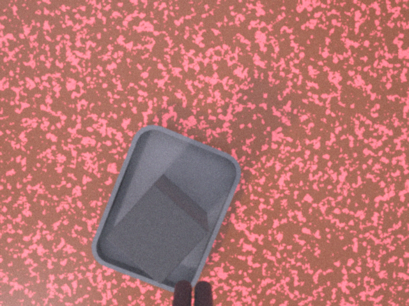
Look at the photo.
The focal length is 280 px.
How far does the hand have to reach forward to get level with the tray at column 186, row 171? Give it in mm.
About 148 mm.
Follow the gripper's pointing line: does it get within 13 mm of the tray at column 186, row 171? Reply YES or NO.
NO
